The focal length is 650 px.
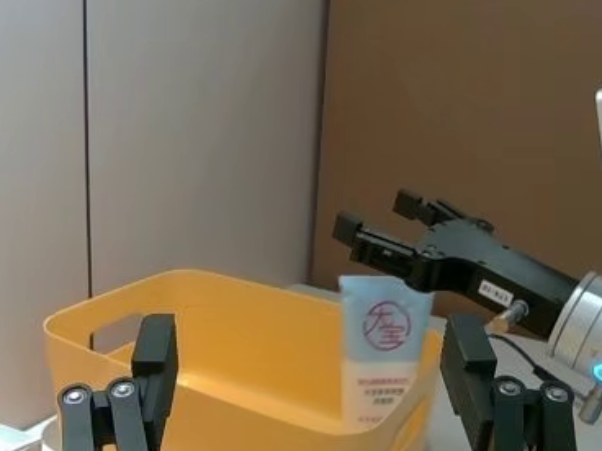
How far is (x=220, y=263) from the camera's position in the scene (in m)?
0.809

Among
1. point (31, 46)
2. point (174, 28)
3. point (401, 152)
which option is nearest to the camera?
point (31, 46)

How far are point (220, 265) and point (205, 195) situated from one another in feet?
0.335

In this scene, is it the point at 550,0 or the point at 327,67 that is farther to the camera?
the point at 327,67

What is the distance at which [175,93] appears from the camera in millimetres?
678

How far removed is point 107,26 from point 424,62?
0.442 metres

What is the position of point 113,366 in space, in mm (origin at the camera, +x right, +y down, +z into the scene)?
(-137, 103, 469)

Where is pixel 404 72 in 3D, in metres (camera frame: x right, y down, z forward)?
(0.141, -0.208, 0.875)

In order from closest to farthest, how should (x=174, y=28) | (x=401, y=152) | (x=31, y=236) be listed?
1. (x=31, y=236)
2. (x=174, y=28)
3. (x=401, y=152)

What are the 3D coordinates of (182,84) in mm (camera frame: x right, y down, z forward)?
(-127, -152, 685)

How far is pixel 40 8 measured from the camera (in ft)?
1.687

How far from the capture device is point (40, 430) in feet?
1.880

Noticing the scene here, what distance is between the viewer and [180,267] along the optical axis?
0.741 metres

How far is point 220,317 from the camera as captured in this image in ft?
2.193

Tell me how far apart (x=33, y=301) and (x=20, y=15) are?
0.795 feet

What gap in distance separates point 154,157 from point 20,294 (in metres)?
0.197

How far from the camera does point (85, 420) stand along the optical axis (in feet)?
0.507

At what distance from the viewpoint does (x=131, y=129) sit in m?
0.631

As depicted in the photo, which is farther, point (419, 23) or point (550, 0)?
point (419, 23)

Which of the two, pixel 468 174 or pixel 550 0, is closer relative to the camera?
pixel 550 0

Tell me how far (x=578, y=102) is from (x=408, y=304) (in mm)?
439

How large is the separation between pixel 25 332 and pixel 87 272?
3.25 inches

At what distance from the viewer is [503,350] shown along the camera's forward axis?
81.6cm
